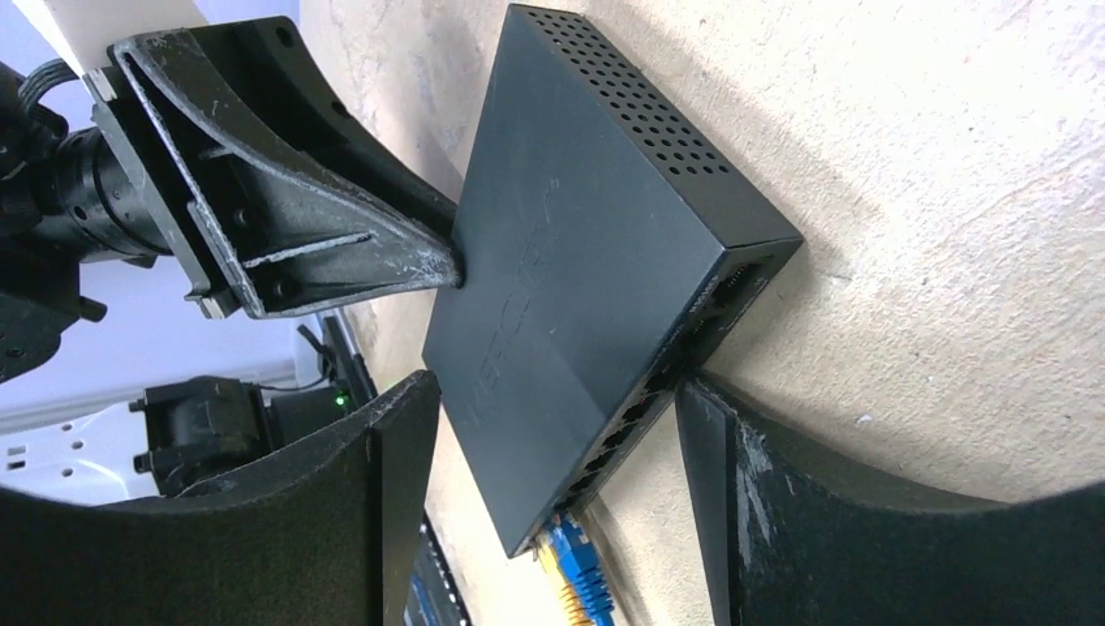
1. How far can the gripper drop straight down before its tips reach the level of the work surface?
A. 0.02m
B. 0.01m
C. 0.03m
C
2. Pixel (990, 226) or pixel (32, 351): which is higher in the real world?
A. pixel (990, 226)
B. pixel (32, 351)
B
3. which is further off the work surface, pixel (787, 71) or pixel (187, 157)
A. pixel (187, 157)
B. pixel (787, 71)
A
